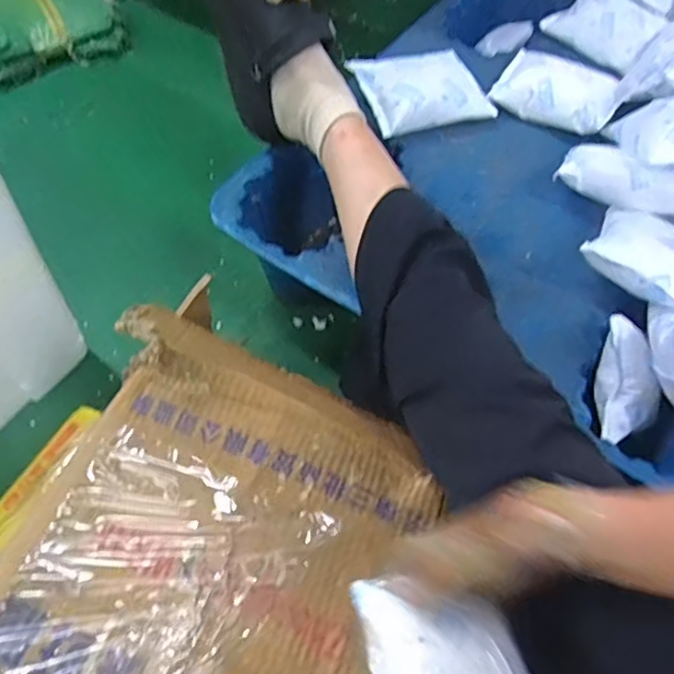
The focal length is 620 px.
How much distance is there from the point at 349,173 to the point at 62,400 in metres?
0.411

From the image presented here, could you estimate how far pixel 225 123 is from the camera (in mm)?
924

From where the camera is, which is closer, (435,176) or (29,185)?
(435,176)

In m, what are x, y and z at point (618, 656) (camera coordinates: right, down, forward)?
(0.166, 0.189, 0.364)

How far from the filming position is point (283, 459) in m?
0.441

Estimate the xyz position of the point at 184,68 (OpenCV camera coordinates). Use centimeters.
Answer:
(-24.5, -43.2, 99.2)

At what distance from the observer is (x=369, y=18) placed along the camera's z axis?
115.9 centimetres

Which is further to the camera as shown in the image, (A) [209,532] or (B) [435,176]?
(B) [435,176]

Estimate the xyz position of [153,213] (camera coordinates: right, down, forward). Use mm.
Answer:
(-264, -178, 885)

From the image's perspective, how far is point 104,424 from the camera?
46.5cm

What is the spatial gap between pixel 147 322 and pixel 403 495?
0.739 feet

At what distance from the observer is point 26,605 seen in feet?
1.311

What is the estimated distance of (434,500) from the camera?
17.56 inches

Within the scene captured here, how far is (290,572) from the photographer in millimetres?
412

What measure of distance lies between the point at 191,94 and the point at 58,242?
0.314m

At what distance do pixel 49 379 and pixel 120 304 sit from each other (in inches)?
5.76

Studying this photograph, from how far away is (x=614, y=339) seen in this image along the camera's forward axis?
594 millimetres

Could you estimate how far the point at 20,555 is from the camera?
41.9 centimetres

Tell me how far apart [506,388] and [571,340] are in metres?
0.222

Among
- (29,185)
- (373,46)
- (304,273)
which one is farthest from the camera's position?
(373,46)

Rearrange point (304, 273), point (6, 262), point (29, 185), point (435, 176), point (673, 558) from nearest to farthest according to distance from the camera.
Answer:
point (673, 558)
point (6, 262)
point (304, 273)
point (435, 176)
point (29, 185)

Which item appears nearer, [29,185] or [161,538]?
[161,538]

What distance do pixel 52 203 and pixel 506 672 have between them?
850mm
